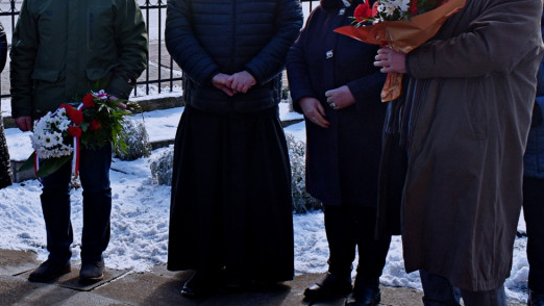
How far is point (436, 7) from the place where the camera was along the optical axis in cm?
353

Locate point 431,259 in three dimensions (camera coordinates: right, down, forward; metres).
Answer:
(0.63, 0.42, 3.69)

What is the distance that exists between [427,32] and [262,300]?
5.31ft

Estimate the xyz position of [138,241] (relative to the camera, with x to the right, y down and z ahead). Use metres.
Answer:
(-0.78, 0.52, 5.27)

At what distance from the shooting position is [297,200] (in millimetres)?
5852

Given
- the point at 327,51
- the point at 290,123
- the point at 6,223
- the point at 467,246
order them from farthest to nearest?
the point at 290,123 > the point at 6,223 > the point at 327,51 > the point at 467,246

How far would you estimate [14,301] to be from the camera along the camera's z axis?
4307mm

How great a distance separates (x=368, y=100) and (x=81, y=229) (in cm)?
206

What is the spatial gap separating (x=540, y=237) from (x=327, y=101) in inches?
44.7

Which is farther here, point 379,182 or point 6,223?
point 6,223

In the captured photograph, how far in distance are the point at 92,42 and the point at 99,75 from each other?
174 mm

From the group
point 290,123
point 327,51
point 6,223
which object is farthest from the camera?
point 290,123

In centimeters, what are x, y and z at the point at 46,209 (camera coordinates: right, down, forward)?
(-120, 30, 475)

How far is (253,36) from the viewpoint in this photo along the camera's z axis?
4377mm

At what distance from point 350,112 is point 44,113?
1574 mm

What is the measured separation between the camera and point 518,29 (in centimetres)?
345

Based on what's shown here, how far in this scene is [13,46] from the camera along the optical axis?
4.66 metres

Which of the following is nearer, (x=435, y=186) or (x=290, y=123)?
(x=435, y=186)

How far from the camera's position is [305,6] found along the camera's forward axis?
58.3ft

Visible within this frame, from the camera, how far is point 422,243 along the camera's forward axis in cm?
371

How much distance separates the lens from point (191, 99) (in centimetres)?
449

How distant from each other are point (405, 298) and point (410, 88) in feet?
3.97

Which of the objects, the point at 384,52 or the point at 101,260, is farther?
the point at 101,260
